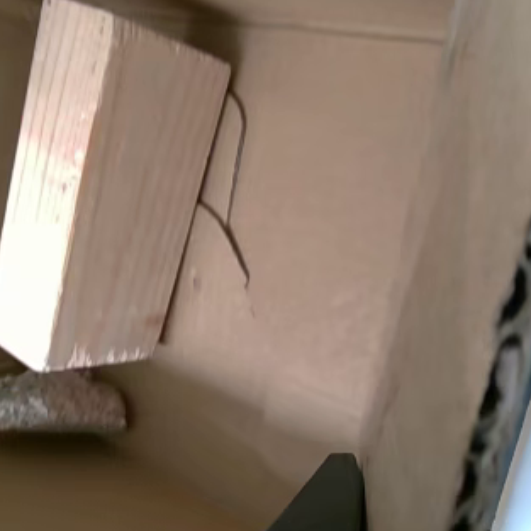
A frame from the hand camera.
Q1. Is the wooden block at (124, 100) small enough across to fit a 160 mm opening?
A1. Yep.

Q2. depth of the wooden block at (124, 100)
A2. 21.6 cm.

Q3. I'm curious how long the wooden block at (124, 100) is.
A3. 12.1 cm.

